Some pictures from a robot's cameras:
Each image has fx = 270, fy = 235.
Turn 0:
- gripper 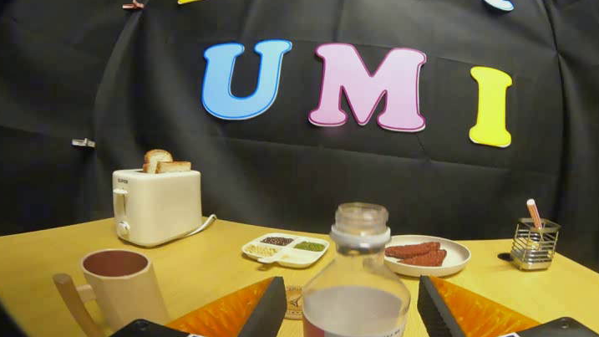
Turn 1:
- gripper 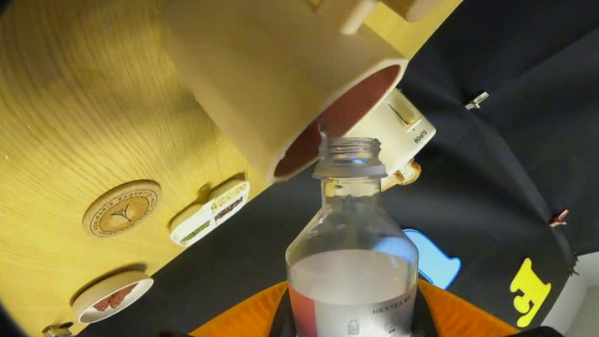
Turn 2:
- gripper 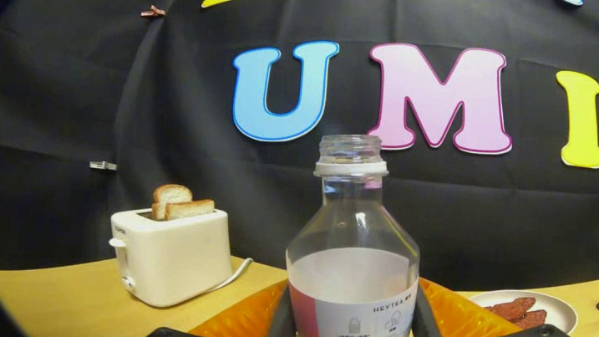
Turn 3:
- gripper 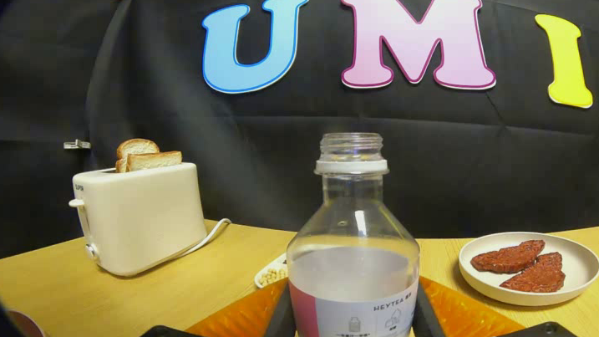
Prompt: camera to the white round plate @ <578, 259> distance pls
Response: around 20.0 centimetres

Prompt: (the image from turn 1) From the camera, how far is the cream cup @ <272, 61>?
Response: around 7.5 centimetres

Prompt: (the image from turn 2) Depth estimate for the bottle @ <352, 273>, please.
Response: around 9.5 centimetres

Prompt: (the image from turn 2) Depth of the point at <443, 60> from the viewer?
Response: around 54.6 centimetres

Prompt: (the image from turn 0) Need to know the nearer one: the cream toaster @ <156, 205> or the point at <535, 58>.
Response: the cream toaster @ <156, 205>

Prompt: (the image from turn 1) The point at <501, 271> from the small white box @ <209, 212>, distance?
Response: around 101.3 centimetres

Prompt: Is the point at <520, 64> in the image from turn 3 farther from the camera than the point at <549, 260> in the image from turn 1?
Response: no

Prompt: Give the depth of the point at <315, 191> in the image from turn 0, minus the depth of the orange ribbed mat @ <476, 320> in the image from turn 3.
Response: 70.9 centimetres

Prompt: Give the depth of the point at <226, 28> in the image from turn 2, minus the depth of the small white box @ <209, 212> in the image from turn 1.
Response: 44.5 centimetres

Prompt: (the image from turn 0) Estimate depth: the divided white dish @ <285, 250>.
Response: around 44.9 centimetres

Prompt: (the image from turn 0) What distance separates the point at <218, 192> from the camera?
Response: around 85.4 centimetres

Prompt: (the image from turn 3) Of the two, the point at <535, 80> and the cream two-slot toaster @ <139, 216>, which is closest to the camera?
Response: the cream two-slot toaster @ <139, 216>

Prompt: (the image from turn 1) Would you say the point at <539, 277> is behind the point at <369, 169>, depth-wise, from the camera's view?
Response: yes

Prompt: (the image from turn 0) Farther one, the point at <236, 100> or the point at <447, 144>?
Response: the point at <236, 100>

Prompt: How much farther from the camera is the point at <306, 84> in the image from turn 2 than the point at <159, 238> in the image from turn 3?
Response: 30.3 centimetres

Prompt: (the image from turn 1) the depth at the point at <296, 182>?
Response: around 76.0 centimetres

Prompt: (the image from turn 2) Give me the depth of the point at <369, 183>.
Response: around 10.5 centimetres

